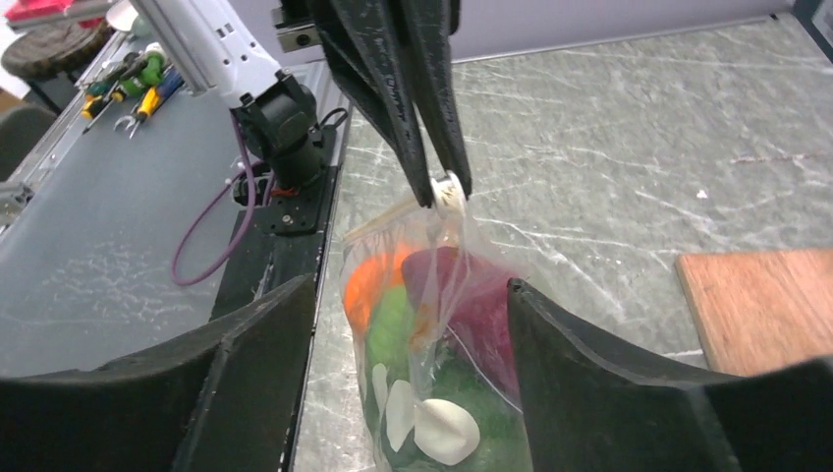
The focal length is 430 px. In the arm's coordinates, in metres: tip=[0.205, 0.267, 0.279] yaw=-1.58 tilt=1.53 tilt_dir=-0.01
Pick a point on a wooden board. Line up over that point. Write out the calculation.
Wooden board: at (758, 294)
Going straight down, the gripper lands at: (464, 448)
Offset right in the picture ~ 0.279 m
Offset up in the picture ~ 0.117 m
Picture right, in the arm's axes = (cos(yaw), sin(yaw)) = (cos(-1.58), sin(-1.58)) = (-0.009, -1.000)
Picture up, in the arm's axes = (-sin(yaw), cos(yaw)) = (1.000, -0.009)
Move = offset right * picture right + offset up * picture up = 0.279 * (-0.009, -1.000) + 0.117 * (1.000, -0.009) = (0.114, -0.280) m
Goal = tip + move = (0.205, 0.267) + (0.114, -0.280) = (0.319, -0.013) m
Length of the move = sqrt(0.114**2 + (-0.280)**2) = 0.302 m
Lined up to begin with (within 0.02 m)? 0.302 >= 0.02, so no
